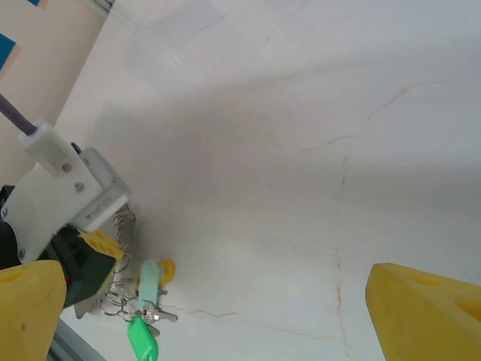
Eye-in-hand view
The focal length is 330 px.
- With the picture turned half a revolution, where would the green tag seen at <142, 339> lie relative to the gripper, right or left?
- Right.
- If a hook dragged the silver key seen at <154, 314> horizontally until it reached the nearer side edge of the picture, would it move left or right?
- Left.
